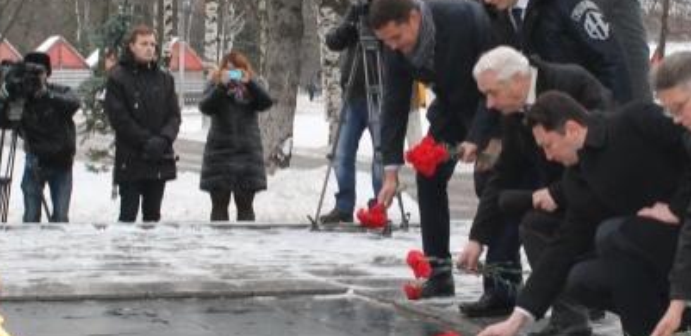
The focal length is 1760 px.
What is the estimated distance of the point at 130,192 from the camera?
14410mm

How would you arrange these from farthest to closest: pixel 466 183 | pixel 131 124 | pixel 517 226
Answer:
1. pixel 466 183
2. pixel 131 124
3. pixel 517 226

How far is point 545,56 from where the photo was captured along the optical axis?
30.1 ft

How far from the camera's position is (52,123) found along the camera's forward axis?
566 inches

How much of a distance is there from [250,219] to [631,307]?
817 cm

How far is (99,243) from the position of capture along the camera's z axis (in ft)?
42.0

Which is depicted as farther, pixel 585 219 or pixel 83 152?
pixel 83 152

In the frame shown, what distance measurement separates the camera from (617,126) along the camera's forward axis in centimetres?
772

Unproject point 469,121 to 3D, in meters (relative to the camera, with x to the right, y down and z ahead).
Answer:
(0.69, -0.26, 9.84)

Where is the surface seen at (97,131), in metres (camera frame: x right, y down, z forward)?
(-3.50, -0.51, 24.88)

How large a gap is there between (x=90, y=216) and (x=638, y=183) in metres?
11.5

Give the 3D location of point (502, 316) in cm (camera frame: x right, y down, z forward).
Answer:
(83, 78, 929)

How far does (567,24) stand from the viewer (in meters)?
9.04

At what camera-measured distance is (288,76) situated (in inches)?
819

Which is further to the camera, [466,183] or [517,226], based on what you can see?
[466,183]

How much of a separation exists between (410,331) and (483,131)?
1.10 m

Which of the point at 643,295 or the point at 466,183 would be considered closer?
the point at 643,295

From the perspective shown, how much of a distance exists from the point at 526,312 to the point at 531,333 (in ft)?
4.31

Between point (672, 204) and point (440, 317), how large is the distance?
2110 millimetres

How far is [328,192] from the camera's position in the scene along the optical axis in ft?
66.0

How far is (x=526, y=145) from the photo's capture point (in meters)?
8.73

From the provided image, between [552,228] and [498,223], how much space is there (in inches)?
20.1

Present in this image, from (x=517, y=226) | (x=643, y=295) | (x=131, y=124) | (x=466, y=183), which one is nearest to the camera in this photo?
(x=643, y=295)
